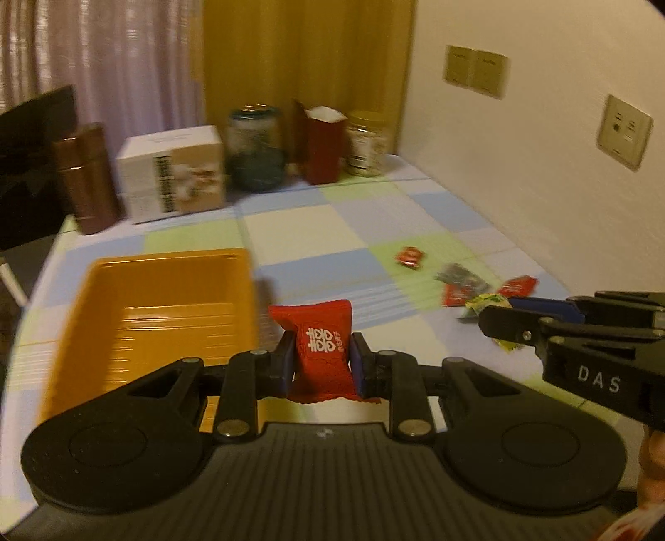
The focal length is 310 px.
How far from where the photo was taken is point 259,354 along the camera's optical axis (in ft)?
0.338

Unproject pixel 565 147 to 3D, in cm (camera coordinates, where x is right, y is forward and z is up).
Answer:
(39.9, 36.8, 19.1)

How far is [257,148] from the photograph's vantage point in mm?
553

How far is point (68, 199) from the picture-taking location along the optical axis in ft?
1.392

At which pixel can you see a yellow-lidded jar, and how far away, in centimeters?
(368, 143), 64.1 centimeters

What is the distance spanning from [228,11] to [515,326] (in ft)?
2.258

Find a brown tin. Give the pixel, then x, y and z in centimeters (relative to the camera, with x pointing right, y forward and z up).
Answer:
[84, 178], at (-42.5, 41.8, 15.1)

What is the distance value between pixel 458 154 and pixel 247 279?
54.7 centimetres

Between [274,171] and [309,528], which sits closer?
[309,528]

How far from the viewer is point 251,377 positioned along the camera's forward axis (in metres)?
0.084

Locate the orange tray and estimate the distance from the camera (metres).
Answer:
[124, 291], 0.340 metres

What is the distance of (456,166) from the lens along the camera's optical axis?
2.081 ft

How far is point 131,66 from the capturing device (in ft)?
2.517

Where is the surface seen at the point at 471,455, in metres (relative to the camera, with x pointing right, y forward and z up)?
(0.029, 0.048, -0.038)

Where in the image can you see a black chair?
(29, 158)

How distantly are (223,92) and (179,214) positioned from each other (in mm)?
278

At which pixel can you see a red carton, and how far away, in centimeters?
[322, 145], 58.6 centimeters

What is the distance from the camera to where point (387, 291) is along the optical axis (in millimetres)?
410

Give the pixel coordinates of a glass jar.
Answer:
(255,150)

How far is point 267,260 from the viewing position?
0.451 metres

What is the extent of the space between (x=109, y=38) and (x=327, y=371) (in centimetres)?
130.7

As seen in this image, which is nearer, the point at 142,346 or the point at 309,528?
the point at 309,528

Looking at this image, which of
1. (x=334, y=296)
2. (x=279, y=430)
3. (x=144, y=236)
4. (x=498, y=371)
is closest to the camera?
(x=279, y=430)
